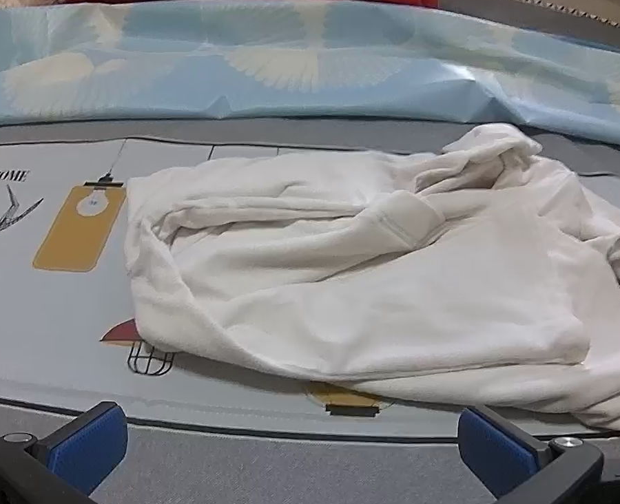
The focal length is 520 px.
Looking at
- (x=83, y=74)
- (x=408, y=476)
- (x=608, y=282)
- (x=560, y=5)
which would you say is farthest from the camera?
(x=560, y=5)

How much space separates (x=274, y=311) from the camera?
34.2 cm

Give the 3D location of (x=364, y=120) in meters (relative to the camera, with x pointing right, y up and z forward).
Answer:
(0.064, 0.155, 0.588)

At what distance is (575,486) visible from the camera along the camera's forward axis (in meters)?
0.075

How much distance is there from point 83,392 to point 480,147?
0.389 metres

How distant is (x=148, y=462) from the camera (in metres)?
0.277

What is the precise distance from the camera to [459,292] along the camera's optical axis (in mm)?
360

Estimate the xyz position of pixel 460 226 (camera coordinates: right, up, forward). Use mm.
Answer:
(126, 22, 418)

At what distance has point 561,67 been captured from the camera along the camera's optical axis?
2.316 ft

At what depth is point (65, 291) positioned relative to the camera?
1.216 ft

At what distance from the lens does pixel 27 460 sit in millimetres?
81

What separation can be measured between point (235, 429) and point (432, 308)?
0.509 ft

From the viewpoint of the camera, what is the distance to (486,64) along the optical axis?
68.6 centimetres

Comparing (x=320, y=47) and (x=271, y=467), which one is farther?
(x=320, y=47)

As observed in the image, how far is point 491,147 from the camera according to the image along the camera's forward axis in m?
0.448

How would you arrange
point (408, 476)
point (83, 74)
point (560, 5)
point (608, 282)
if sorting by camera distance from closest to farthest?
1. point (408, 476)
2. point (608, 282)
3. point (83, 74)
4. point (560, 5)

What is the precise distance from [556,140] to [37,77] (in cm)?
67.8

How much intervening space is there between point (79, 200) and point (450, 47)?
0.543m

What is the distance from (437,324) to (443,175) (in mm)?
153

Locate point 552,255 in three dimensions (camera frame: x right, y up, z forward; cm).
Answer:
(20.0, -0.1, 39.1)

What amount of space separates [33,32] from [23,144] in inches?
9.61

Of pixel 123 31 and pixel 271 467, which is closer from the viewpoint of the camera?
pixel 271 467
